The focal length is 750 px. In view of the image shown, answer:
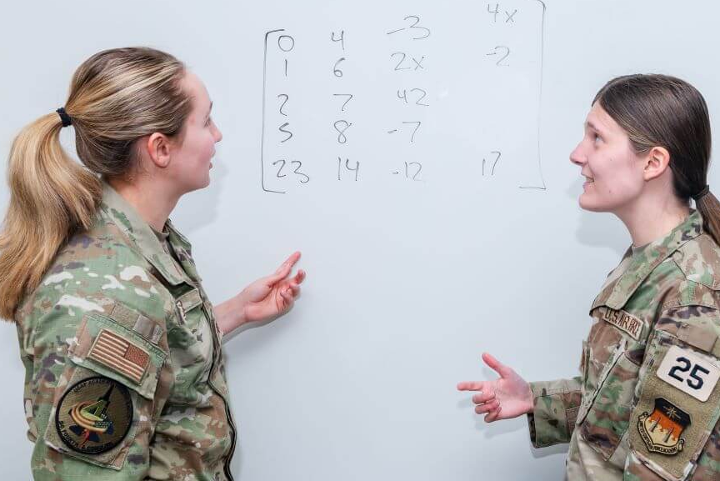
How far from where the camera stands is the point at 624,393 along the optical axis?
3.86 feet

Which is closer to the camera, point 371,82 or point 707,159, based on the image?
point 707,159

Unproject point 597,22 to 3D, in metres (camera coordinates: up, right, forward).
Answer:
(0.44, 0.48, 1.53)

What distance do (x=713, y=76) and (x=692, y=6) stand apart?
0.15 metres

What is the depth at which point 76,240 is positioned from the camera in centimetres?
110

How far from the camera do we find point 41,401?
102 centimetres

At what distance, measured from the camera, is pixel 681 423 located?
41.8 inches

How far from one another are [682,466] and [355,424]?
28.0 inches

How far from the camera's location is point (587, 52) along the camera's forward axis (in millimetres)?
1535

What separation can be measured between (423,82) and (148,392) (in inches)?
33.0

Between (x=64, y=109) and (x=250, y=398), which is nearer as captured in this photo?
(x=64, y=109)

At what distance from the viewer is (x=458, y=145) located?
1547 mm

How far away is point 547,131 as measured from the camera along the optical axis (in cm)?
154

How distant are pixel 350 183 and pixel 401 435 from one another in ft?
1.77

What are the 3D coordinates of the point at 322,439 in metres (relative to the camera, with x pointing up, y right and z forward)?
(-0.42, -0.08, 1.59)

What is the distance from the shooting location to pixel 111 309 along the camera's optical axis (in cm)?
103

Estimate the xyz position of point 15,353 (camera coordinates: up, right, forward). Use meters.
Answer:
(-0.24, -0.72, 1.60)

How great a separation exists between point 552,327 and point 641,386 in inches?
18.1

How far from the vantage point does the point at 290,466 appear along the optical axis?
5.22 feet

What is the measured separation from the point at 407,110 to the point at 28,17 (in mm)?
783

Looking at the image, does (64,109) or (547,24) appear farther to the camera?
(547,24)
